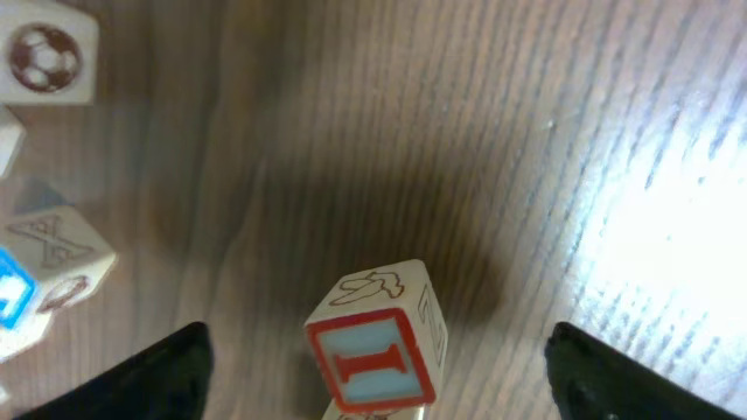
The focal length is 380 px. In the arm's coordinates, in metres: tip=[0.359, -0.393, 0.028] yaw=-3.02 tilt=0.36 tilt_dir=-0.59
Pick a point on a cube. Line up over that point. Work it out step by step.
Cube: at (48, 33)
Where the gripper would land: (372, 344)
Gap right in the image ≈ -0.109 m
Gap up in the image ≈ 0.080 m
Image right, in the arm's axes = (cos(yaw), sin(yaw)) = (cos(-3.02), sin(-3.02)) = (-0.993, -0.121)
Image up, in the arm's axes = (-sin(yaw), cos(yaw)) = (0.121, -0.993)
Move = gap right * image right + gap up * image up = -0.109 * (-0.993, -0.121) + 0.080 * (0.121, -0.993) = (0.118, -0.066) m
Goal = tip + move = (0.359, -0.393) + (0.118, -0.066) = (0.477, -0.459) m
Length of the move = sqrt(0.118^2 + (-0.066)^2) = 0.135 m
Lined up to begin with (within 0.02 m)? 0.135 >= 0.02, so no
